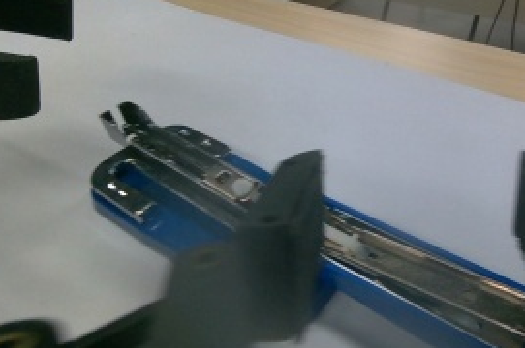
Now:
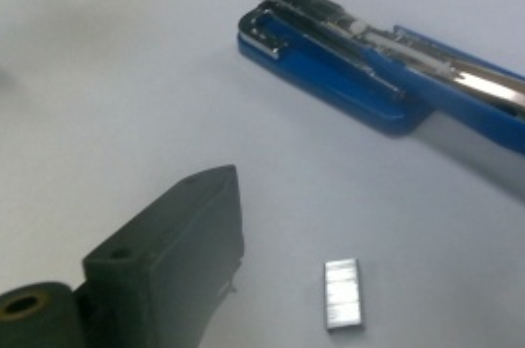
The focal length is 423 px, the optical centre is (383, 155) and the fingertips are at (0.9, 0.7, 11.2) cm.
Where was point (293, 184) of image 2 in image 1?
out of view
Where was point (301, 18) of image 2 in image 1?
[173, 173]
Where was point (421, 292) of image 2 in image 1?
out of view
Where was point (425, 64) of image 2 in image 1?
[326, 239]
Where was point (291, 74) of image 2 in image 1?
[160, 243]
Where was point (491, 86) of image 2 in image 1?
[409, 270]
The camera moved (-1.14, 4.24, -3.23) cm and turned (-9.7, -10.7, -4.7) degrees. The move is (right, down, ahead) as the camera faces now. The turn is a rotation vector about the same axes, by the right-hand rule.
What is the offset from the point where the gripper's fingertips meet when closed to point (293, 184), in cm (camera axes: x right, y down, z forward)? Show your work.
In image 1: out of view, so can't triangulate
Depth by eye: about 18.8 cm
Right of the camera = (x - centre x) * depth / focal length = (293 - 383) * 18.8 / 423 = -4.0 cm
Down from the camera = (y - centre y) * depth / focal length = (184 - 155) * 18.8 / 423 = 1.3 cm
Offset = (right, down, depth) - fingertips = (-4.0, 1.3, 18.8) - (0.9, 0.7, 11.2) = (-4.9, 0.6, 7.6) cm
If I closed now, would that point be between the fingertips? no
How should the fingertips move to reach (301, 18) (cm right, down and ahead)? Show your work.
In image 1: (173, 173)
Lens distortion: small
With the camera's turn undone = (173, 173) rotated by (9.7, 10.7, 4.7) degrees = (265, 89)
Shift in y = 89 - 18 = 71 px
Pixels from centre = 89 - 155 = -66 px
Depth = (focal length * move down - pixels from centre * move ahead) / shift = (423 * 4.24 - (-66) * (-3.23)) / 71 = (1793.52 - 213.18) / 71 = 1580.34 / 71 = 22.3 cm
Right of the camera = (x - centre x) * depth / focal length = (301 - 383) * 22.3 / 423 = -4.3 cm
Down from the camera = (y - centre y) * depth / focal length = (18 - 155) * 22.3 / 423 = -7.2 cm
Offset = (right, down, depth) - fingertips = (-4.3, -7.2, 22.3) - (0.9, 0.7, 11.2) = (-5.2, -7.9, 11.1) cm
If I closed now, would that point be between the fingertips? no
